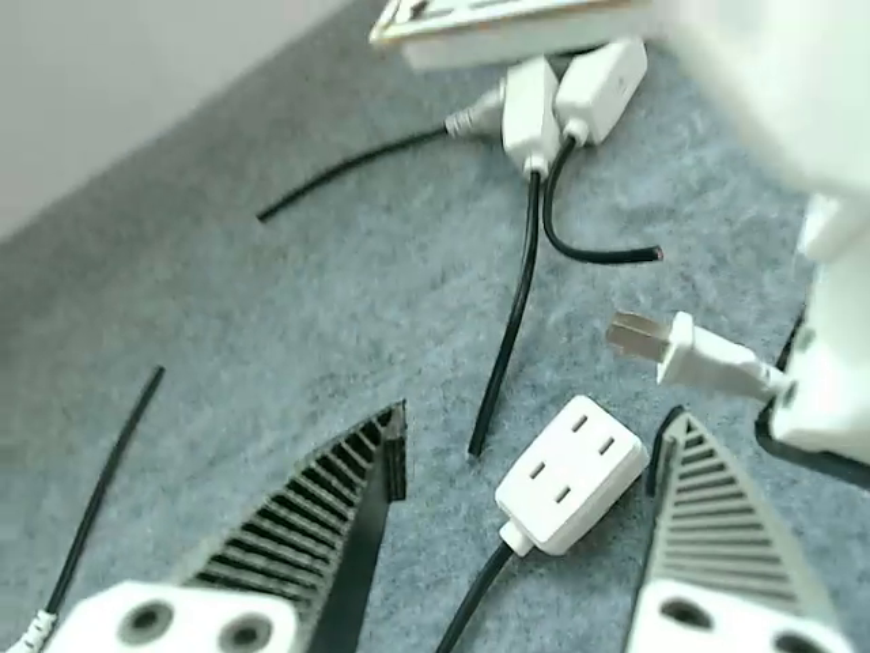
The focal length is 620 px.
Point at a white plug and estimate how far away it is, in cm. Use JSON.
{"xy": [585, 459], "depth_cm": 20.3}
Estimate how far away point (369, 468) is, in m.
0.108
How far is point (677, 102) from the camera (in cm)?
27.6
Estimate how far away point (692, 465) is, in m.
0.104
